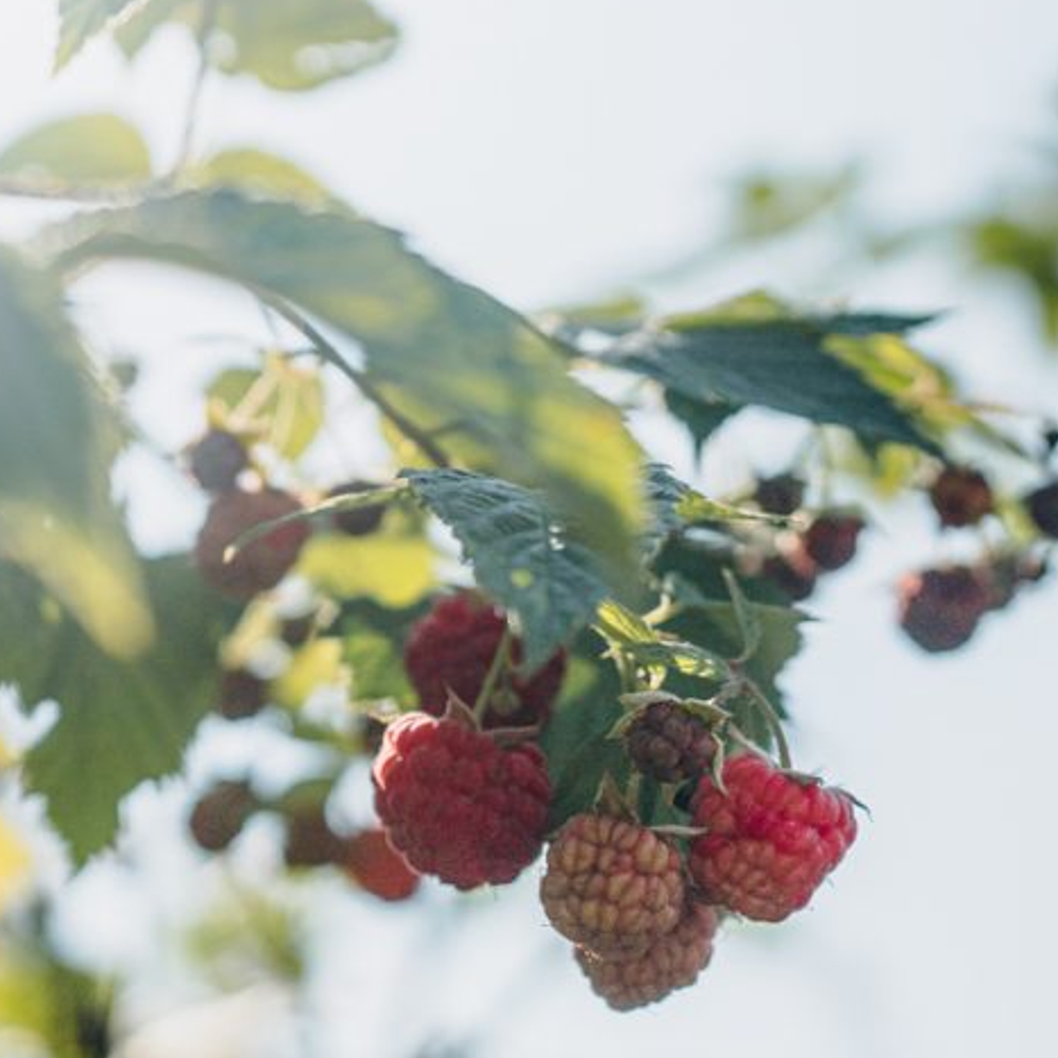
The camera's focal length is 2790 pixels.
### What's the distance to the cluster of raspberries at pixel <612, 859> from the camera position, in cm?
32.3

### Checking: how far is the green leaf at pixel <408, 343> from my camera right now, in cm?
30.2

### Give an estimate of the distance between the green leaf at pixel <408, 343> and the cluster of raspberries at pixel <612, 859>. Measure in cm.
6.6

